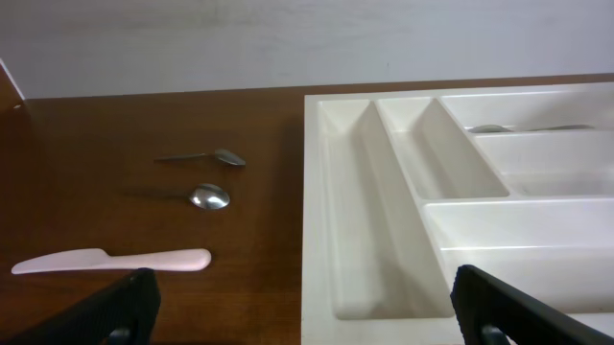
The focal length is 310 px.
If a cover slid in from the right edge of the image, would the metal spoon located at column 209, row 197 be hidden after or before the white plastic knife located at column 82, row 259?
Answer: before
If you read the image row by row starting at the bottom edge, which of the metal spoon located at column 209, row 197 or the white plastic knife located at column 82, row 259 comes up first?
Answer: the white plastic knife
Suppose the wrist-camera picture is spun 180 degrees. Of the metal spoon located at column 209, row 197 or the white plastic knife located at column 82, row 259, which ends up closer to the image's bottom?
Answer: the metal spoon
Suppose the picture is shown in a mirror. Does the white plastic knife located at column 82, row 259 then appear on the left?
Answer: no
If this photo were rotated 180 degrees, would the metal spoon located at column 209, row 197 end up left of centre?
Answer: no
